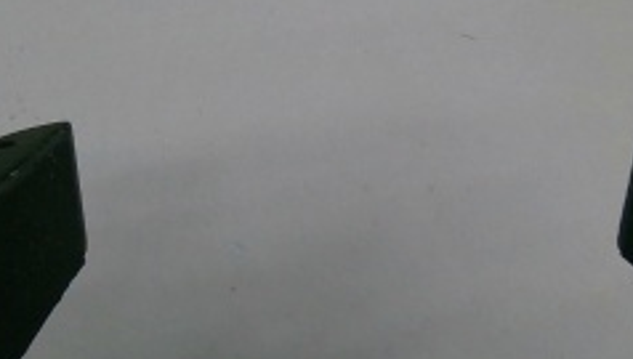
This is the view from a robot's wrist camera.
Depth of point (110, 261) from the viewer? 13.3cm
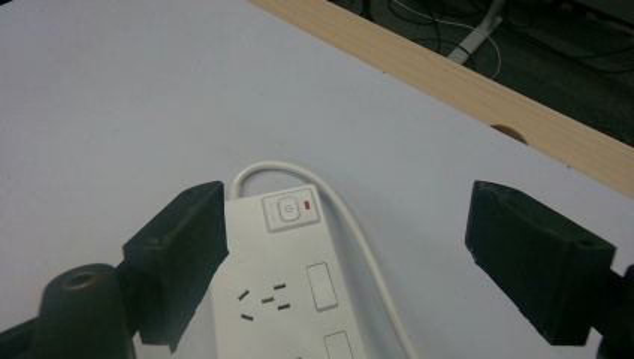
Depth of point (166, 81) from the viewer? 32.7cm
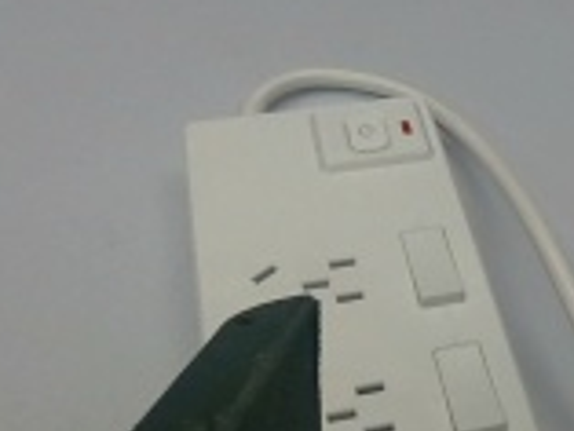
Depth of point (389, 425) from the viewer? 20.8cm
